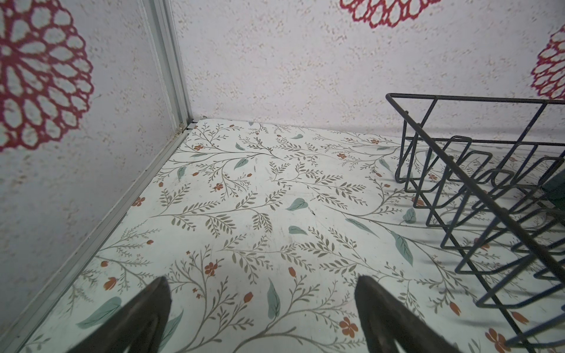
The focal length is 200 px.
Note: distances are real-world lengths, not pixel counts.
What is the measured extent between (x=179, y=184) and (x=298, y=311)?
0.21 m

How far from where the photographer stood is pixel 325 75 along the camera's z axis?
37.5cm

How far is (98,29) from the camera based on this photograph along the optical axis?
25.8 cm

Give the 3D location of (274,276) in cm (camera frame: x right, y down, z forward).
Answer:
(0.6, 9.5, 19.8)

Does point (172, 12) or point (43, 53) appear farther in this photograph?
point (172, 12)

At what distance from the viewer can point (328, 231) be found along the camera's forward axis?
0.23 meters

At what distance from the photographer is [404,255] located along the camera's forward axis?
0.699ft

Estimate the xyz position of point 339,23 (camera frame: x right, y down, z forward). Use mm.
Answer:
(117, -233, 325)

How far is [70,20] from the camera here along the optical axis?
0.23 meters

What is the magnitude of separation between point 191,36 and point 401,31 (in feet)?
1.19

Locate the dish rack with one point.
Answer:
[477, 189]

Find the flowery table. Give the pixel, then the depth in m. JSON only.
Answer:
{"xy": [244, 199], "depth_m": 0.266}

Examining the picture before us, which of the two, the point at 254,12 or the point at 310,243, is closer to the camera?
the point at 310,243

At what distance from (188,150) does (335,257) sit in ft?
0.89

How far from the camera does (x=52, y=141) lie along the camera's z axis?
0.730 feet

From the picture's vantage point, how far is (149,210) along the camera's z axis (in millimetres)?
251

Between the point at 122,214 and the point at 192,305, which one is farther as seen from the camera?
the point at 122,214

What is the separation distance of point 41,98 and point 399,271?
412 millimetres

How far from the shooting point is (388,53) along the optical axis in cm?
34.2
